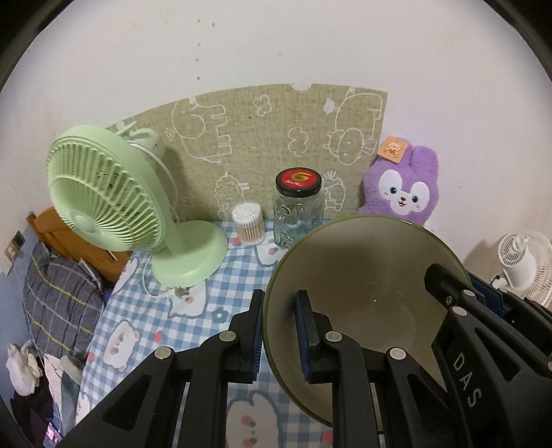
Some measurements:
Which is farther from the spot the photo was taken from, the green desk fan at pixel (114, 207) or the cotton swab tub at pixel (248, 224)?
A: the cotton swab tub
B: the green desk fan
A
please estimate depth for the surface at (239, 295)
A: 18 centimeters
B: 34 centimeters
B
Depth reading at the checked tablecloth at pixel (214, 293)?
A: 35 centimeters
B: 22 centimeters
A
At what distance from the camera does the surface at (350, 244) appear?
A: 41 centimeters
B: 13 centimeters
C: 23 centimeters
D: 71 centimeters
B
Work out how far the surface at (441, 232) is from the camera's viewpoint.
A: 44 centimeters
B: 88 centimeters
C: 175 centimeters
A
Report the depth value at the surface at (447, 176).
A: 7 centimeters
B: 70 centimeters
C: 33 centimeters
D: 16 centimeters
C
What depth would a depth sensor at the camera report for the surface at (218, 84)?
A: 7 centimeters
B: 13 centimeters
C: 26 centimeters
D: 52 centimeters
C
